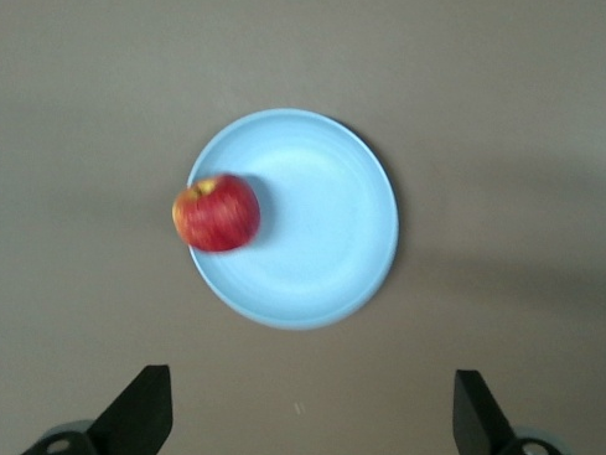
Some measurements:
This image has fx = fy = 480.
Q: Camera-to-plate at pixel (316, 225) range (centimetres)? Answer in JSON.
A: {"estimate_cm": 45.4}
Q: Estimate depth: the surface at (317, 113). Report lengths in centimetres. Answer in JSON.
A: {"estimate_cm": 44.0}
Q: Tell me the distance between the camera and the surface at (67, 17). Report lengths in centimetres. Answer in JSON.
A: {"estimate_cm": 48.0}
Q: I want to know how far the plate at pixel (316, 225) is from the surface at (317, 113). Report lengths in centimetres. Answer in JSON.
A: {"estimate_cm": 10.3}
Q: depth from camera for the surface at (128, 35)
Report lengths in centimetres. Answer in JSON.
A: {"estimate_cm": 46.9}
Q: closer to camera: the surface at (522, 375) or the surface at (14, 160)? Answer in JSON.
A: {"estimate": "surface at (522, 375)"}
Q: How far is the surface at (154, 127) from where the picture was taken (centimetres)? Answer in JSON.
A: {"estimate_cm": 48.0}
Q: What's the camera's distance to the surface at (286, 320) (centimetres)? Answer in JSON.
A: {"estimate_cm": 46.4}
